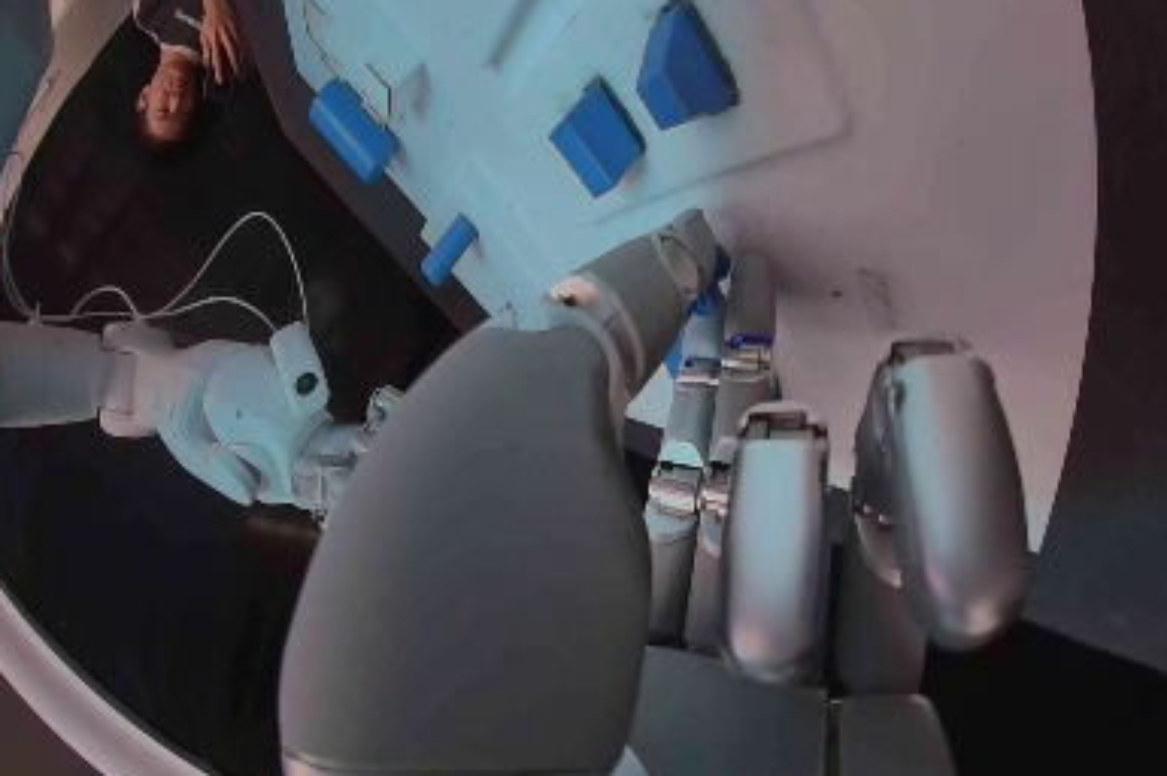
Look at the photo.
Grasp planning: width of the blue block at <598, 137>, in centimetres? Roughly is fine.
2 cm
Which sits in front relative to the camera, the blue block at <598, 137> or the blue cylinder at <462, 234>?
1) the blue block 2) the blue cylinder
1
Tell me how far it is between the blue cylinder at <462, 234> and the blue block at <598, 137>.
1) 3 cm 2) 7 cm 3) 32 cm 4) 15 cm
4
